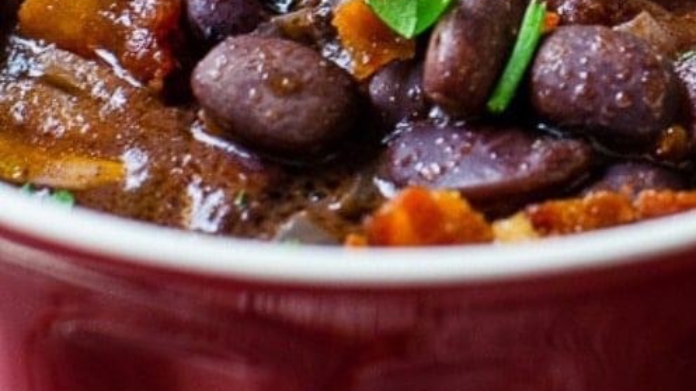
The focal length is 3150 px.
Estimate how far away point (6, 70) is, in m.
0.221
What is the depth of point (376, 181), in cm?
21.1
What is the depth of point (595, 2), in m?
0.223
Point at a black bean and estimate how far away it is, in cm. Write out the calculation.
Position in the image: (486, 164)
Opposite edges: (385, 156), (587, 170)
Span in pixels = sqrt((587 - 385)**2 + (170 - 156)**2) = 202 px
Physical span ~ 1.3 cm
Depth = focal length * physical span / span in pixels = 3150 * 1.3 / 202 = 20.3 cm
